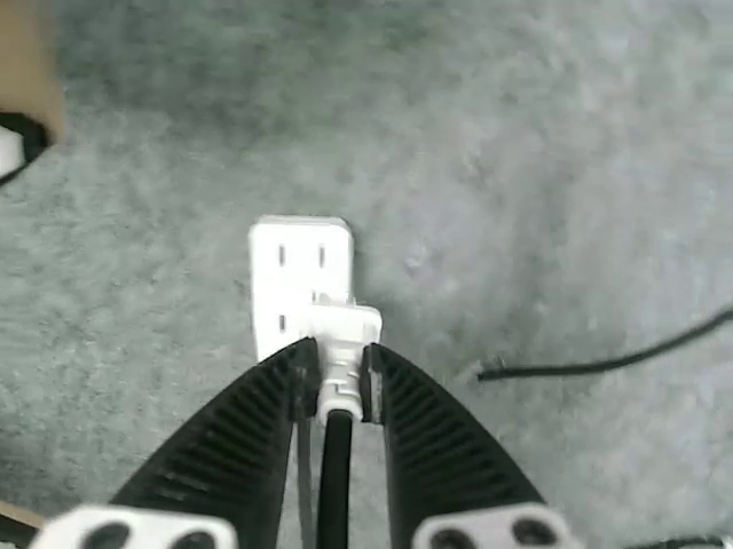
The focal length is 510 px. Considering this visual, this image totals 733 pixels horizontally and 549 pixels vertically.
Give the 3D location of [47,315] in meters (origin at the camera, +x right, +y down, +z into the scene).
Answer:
(-0.112, 0.014, 0.175)

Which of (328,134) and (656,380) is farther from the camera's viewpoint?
(656,380)

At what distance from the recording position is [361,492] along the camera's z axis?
21.3cm

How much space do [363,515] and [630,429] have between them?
0.116 metres

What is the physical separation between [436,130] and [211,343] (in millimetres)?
107

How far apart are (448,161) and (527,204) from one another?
0.104ft

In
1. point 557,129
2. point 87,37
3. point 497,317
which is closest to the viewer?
point 87,37

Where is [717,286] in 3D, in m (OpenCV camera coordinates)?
(0.126, 0.004, 0.193)

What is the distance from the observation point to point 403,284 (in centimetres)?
18.3

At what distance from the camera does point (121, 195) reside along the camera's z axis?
16.4 cm

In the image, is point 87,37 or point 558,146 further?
point 558,146

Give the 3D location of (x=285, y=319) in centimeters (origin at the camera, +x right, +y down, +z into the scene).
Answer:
(-2.8, 1.4, 16.0)

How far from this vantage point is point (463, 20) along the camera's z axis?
15.5 cm

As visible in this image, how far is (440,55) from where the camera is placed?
15.8cm

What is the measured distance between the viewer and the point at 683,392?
209mm

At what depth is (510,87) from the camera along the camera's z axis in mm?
163

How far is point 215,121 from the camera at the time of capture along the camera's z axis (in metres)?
0.159

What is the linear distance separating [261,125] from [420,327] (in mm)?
89

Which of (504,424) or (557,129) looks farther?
(504,424)

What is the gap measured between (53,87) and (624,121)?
177 mm

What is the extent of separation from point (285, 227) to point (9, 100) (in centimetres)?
9.0

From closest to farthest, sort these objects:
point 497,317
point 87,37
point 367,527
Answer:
1. point 87,37
2. point 497,317
3. point 367,527

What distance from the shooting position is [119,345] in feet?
0.597
